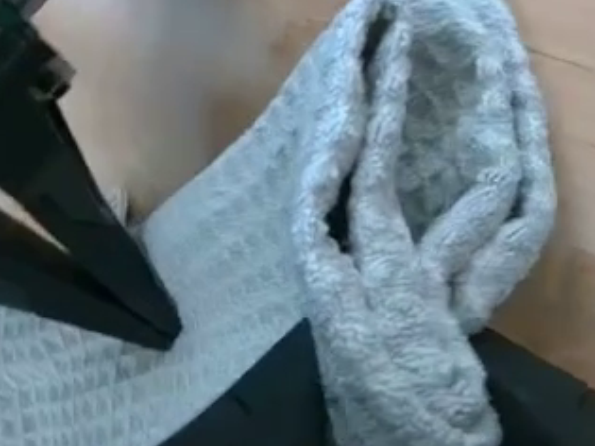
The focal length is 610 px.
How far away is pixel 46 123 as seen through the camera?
14.4 cm

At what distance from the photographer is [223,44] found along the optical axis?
169 mm

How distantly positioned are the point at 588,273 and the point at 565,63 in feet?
0.120

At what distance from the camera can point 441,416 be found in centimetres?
8.1

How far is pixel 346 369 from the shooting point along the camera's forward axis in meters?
0.083

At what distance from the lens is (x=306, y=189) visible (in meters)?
0.097

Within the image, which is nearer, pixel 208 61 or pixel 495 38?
pixel 495 38

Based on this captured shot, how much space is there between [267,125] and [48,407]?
10.2cm

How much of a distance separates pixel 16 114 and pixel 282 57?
0.062 meters

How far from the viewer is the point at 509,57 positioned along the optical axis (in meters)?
0.106

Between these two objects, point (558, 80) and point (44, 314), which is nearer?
point (558, 80)

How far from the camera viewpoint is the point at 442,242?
9.4 cm

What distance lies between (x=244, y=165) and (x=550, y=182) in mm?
67

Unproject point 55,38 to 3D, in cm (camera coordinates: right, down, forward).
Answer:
(-9.1, -7.0, 24.1)

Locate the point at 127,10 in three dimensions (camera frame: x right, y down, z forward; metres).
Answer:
(-0.055, -0.069, 0.205)

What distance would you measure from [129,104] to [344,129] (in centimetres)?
12.3

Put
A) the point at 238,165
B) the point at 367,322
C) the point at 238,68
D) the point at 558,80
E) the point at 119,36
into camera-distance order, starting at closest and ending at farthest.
the point at 367,322, the point at 558,80, the point at 238,165, the point at 238,68, the point at 119,36

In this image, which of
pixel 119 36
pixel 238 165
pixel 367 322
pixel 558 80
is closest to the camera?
pixel 367 322

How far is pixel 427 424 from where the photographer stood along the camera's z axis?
0.080 metres

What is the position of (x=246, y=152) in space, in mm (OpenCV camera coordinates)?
(-11, -16, 139)

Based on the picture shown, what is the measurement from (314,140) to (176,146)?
8.9 centimetres

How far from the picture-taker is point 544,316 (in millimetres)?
106
